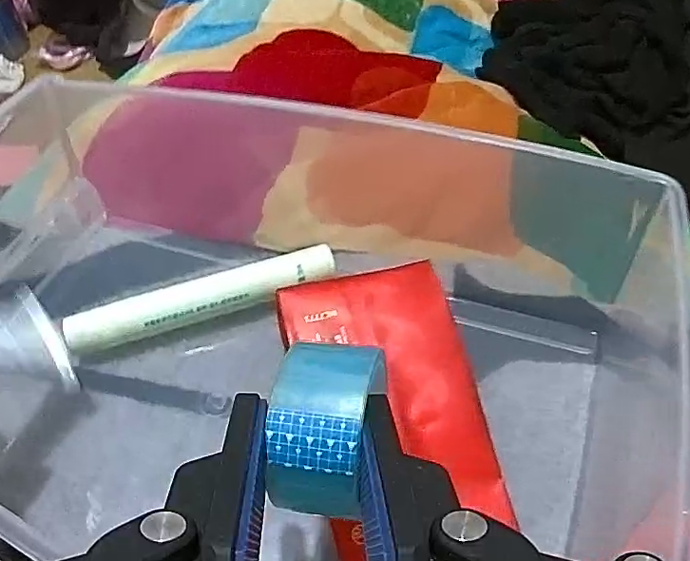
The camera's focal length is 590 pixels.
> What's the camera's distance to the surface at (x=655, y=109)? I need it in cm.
47.1
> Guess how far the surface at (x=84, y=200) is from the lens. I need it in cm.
25.7
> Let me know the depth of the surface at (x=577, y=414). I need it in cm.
19.2
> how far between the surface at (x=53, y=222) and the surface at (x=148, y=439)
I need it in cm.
12.0
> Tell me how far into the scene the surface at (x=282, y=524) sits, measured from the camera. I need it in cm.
16.9
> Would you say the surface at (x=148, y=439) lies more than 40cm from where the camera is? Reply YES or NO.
NO.
